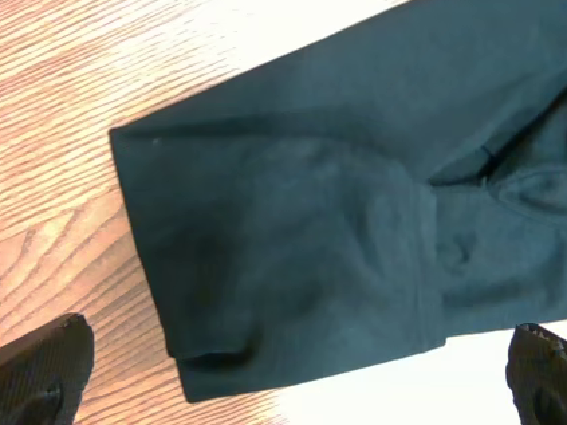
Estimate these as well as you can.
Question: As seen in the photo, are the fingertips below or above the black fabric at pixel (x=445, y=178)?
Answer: Below

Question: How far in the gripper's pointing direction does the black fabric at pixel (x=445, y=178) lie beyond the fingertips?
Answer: Around 19.8 centimeters

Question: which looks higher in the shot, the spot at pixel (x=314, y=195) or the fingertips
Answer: The spot at pixel (x=314, y=195)

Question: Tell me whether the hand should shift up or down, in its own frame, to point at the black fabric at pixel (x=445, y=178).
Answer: Down

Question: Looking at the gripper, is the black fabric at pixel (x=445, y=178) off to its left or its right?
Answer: Right

